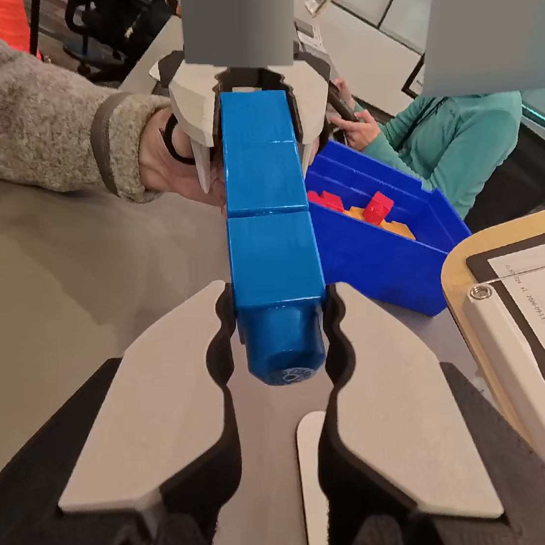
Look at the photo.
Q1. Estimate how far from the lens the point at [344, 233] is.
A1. Around 43.3 cm

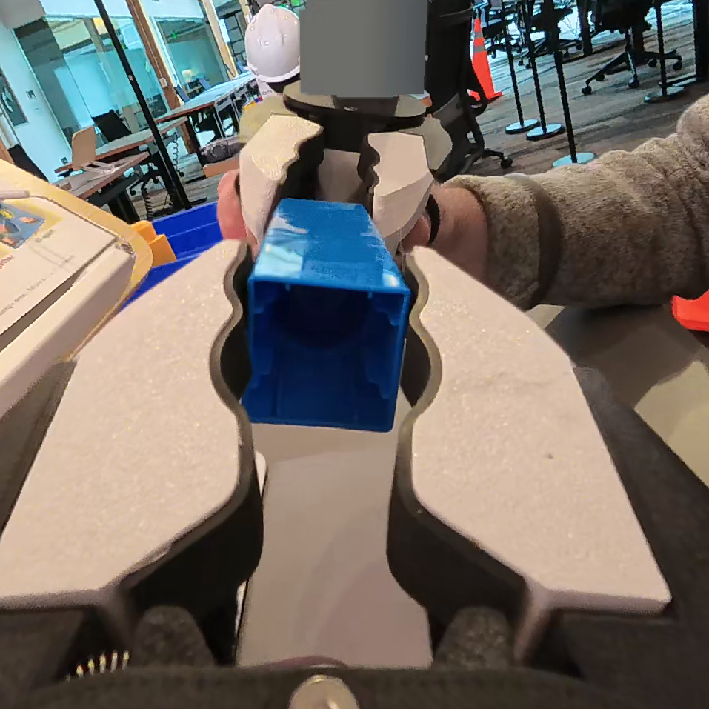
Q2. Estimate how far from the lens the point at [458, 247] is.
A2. Around 36.9 cm

